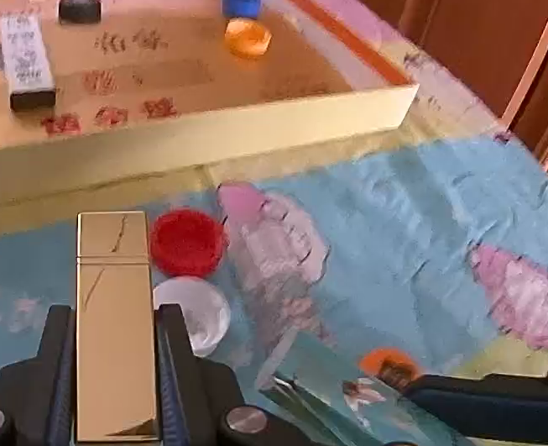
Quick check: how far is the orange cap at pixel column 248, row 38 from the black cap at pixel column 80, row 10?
about 11.4 centimeters
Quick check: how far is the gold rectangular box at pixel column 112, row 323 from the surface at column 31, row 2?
about 30.8 centimeters
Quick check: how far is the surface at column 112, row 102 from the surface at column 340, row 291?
about 15.4 centimeters
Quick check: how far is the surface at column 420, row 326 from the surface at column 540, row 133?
about 56.0 centimeters
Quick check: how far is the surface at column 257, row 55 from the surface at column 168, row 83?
about 7.5 centimeters
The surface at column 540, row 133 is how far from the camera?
about 65.5 centimeters
